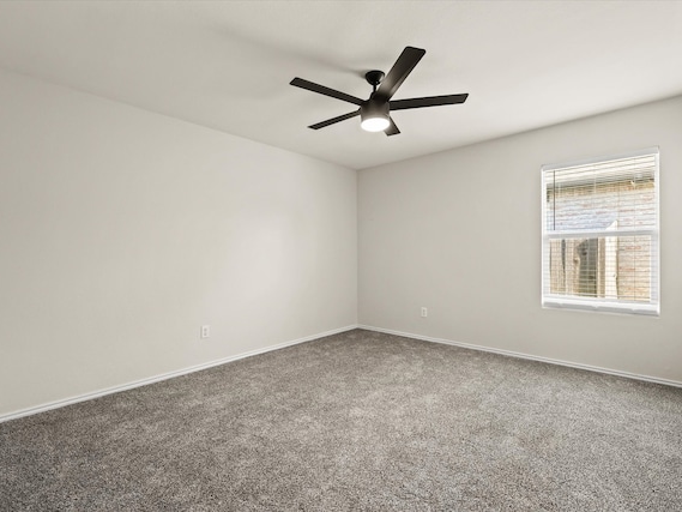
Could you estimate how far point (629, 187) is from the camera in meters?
3.49

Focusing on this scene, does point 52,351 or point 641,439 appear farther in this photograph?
point 52,351

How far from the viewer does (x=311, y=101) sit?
3.16 m

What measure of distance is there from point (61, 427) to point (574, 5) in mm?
4107

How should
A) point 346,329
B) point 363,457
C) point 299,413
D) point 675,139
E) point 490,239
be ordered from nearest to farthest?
point 363,457 < point 299,413 < point 675,139 < point 490,239 < point 346,329

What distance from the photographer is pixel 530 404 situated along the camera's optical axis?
9.34 feet

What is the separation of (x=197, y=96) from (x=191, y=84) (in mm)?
216

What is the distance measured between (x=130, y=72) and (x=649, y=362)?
16.4 feet

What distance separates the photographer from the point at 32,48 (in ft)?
7.71

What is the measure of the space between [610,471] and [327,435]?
1.60m

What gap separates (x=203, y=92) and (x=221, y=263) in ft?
5.61

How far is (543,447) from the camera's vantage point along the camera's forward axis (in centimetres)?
222

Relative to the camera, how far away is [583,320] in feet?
12.1

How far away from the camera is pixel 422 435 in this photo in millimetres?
2362

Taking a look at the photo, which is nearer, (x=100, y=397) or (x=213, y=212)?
(x=100, y=397)

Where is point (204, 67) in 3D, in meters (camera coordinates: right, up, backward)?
(-0.99, 1.37, -2.62)

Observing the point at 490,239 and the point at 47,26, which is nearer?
the point at 47,26

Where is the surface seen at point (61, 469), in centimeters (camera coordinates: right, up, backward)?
(-154, -118, -198)

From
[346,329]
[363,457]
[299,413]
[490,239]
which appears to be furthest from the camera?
[346,329]

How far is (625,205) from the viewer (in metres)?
3.52

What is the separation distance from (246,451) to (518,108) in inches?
141

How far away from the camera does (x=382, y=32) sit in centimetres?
222

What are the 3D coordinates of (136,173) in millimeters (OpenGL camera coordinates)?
(-1852, 746, -3246)
